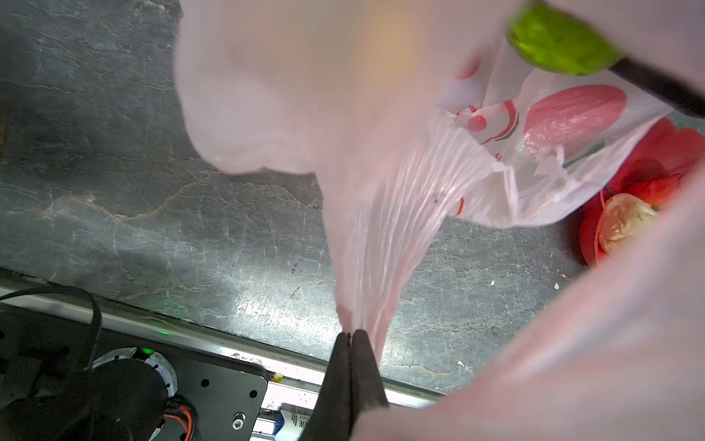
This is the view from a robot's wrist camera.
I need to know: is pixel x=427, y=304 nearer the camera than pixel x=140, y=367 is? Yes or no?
no

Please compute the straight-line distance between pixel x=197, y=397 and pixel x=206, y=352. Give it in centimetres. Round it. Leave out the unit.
3

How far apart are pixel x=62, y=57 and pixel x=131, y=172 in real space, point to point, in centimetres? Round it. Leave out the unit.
10

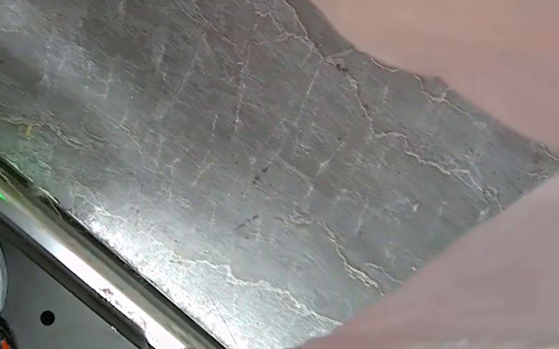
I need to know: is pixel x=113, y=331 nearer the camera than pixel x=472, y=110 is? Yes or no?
yes

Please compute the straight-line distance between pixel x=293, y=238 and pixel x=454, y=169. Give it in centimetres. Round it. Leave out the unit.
8

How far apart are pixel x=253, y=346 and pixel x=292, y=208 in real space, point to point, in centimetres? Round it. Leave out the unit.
6

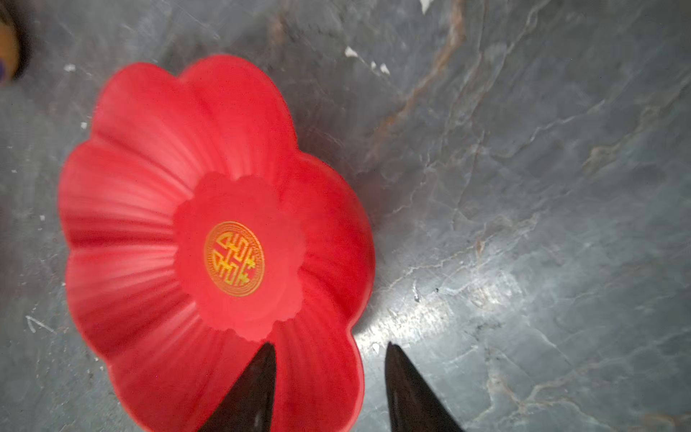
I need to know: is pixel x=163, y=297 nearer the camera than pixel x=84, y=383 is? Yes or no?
yes

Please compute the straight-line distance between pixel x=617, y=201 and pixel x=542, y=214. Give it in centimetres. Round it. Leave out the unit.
3

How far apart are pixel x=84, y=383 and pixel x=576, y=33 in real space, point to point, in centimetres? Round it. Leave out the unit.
56

